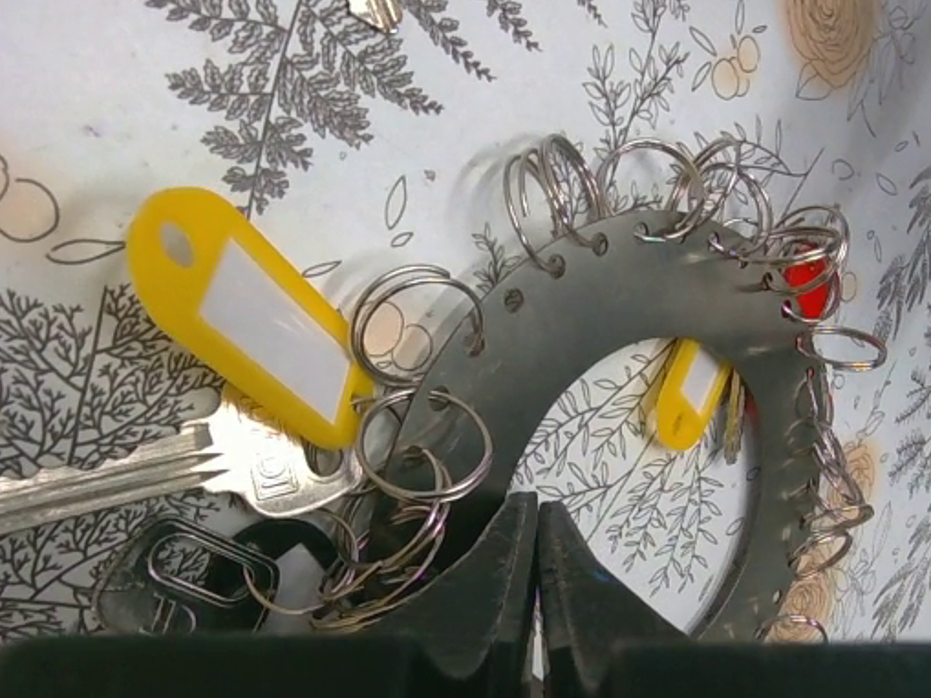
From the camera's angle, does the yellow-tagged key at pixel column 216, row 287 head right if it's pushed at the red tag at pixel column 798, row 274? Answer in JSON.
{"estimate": "yes"}
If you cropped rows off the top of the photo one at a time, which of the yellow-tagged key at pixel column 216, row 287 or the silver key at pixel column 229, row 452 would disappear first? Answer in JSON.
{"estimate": "the yellow-tagged key"}
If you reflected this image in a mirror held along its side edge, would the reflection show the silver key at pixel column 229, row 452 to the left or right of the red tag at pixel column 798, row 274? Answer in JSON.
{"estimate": "right"}
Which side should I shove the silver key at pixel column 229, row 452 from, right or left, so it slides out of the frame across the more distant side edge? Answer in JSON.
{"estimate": "left"}
